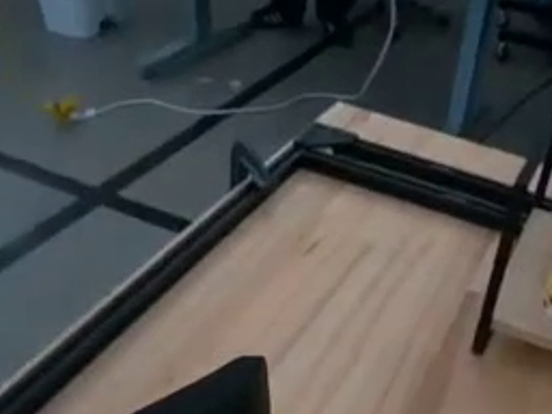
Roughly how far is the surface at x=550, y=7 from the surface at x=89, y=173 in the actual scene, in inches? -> About 91.9 in apart.
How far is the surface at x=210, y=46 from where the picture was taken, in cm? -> Maybe 331.6 cm.
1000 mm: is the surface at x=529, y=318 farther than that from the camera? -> No
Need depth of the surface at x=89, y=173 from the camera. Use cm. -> Close to 248.2 cm.
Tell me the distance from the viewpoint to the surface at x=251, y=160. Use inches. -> 32.4 in, roughly.
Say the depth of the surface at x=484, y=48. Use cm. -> Close to 257.7 cm.
